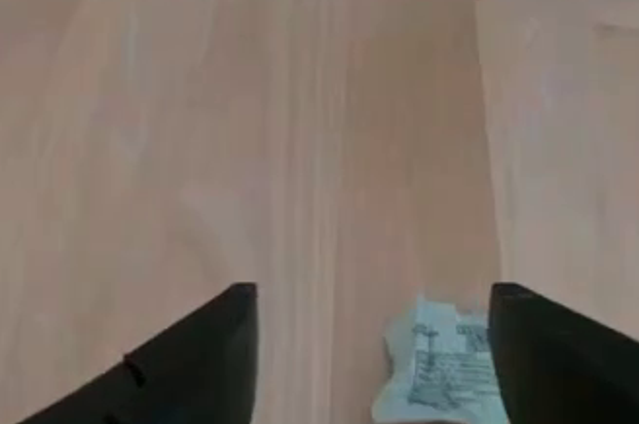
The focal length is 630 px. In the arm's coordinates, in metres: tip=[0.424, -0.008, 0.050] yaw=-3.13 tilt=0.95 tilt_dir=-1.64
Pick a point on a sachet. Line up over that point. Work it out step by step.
Sachet: pixel (451, 370)
Where the gripper would land: (332, 396)
Offset right in the picture ≈ 0.028 m
Offset up in the picture ≈ 0.006 m
Picture right, in the arm's axes = (cos(yaw), sin(yaw)) = (cos(-3.13), sin(-3.13)) = (-1.000, -0.012)
Picture up, in the arm's axes = (-sin(yaw), cos(yaw)) = (0.012, -1.000)
Move = offset right · picture right + offset up · picture up = 0.028 · (-1.000, -0.012) + 0.006 · (0.012, -1.000) = (-0.028, -0.006) m
Target = tip + move = (0.424, -0.008) + (-0.028, -0.006) = (0.396, -0.014) m
Distance to move = √((-0.028)² + (-0.006)²) = 0.029 m
Already lined up (within 0.02 m)? 0.029 ≥ 0.02, so no
